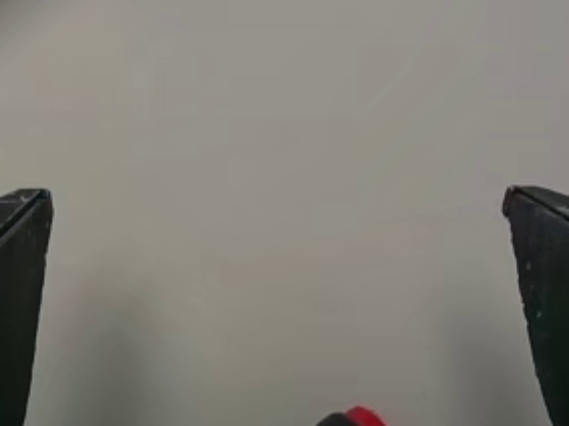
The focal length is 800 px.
If you measured straight from the spot at column 103, row 89 to the spot at column 260, row 123 with a ruler, what would you get? Answer in a sentence.

The spot at column 103, row 89 and the spot at column 260, row 123 are 3.5 centimeters apart.

The spot at column 489, row 141 or the spot at column 204, row 418, farther from camera? Answer in a sentence.

In terms of distance to the camera, between the spot at column 489, row 141 and the spot at column 204, row 418 the larger belongs to the spot at column 489, row 141.

I'd like the distance from the camera to the spot at column 37, row 53. Answer in a sentence.

The spot at column 37, row 53 sits 16.6 centimeters from the camera.

What distance is the spot at column 190, row 228 from the camera at? Answer in a sentence.

Relative to the camera, the spot at column 190, row 228 sits at a depth of 16.0 centimeters.

Which sits further from the lens, the spot at column 483, row 31 or the spot at column 103, row 89? Answer in a sentence.

From the camera's viewpoint, the farther of the spot at column 103, row 89 and the spot at column 483, row 31 is the spot at column 483, row 31.

How far does the spot at column 260, row 123 lie from the point of view of this shot? Answer in a sentence.

In this image, the depth of the spot at column 260, row 123 is roughly 17.3 centimeters.

How far is the spot at column 190, row 228 to the spot at column 489, row 141? Answer in a sentence.

A straight line from the spot at column 190, row 228 to the spot at column 489, row 141 would be 7.5 centimeters long.

What is the true 3D distance from the spot at column 483, row 31 to the spot at column 37, row 53? Answer in a sentence.

The direct distance between the spot at column 483, row 31 and the spot at column 37, row 53 works out to 10.9 centimeters.

